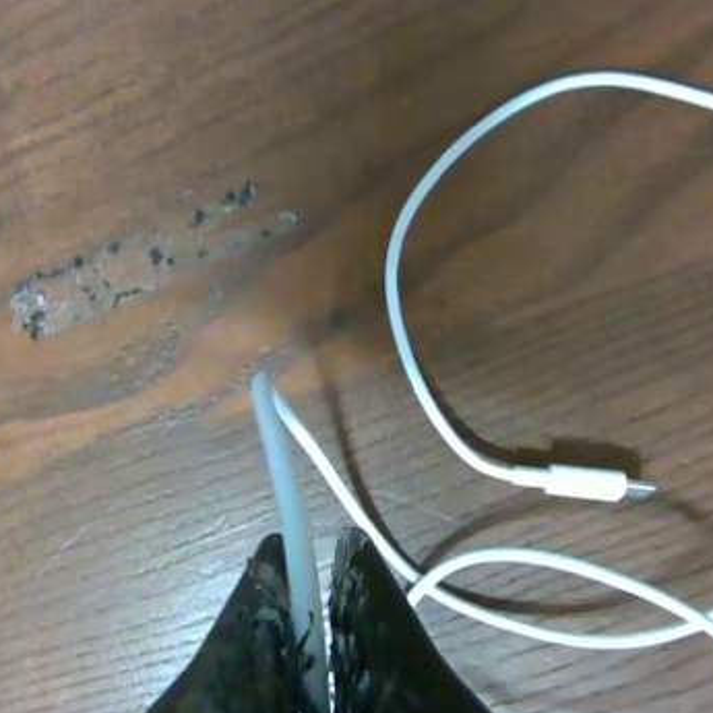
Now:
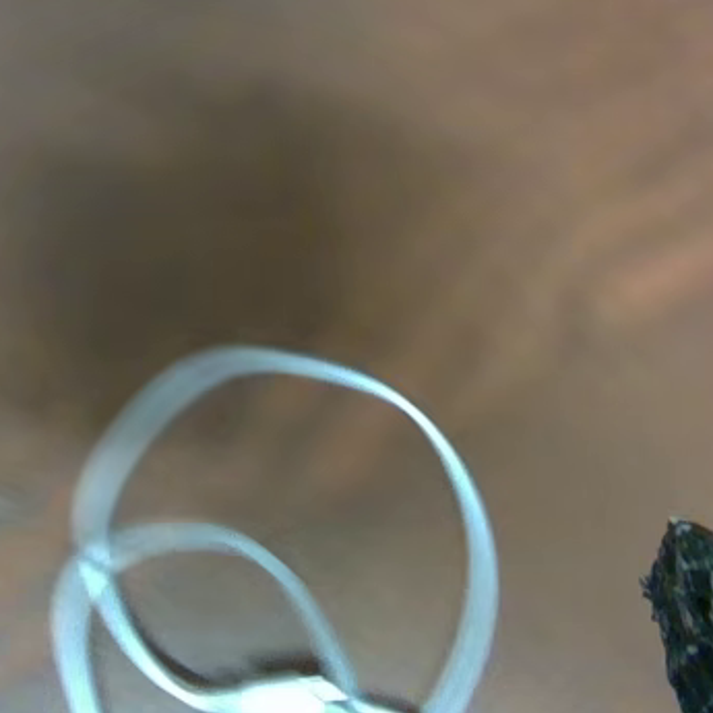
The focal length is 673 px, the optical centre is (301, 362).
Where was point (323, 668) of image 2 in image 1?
[630, 460]
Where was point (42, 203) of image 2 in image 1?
out of view
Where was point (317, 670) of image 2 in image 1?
[622, 461]
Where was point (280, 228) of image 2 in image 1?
out of view
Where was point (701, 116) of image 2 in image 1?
out of view
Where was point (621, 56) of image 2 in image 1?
out of view
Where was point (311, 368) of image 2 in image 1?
[686, 90]
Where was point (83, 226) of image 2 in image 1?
out of view
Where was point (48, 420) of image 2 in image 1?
[345, 123]
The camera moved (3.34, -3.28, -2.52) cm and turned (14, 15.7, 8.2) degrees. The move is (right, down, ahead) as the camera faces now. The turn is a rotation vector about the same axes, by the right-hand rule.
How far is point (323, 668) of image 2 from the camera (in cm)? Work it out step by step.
Same point in image 1: (630, 460)
Lens distortion: small
With the camera's turn undone = (630, 460) rotated by (-14, -15.7, -8.2) degrees = (457, 585)
Disparity in x = 457 − 323 = 134 px
Pixels from centre = 457 − 301 = 156 px
Depth = (focal length × move right − pixels from centre × move ahead) / disparity = (673 × 3.34 − 156 × (-2.52)) / 134 = (2247.82 − (-393.12)) / 134 = 2640.94 / 134 = 19.7 cm
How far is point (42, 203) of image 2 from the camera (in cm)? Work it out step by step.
Same point in image 1: out of view, so can't triangulate
Depth by eye ≈ 21.1 cm
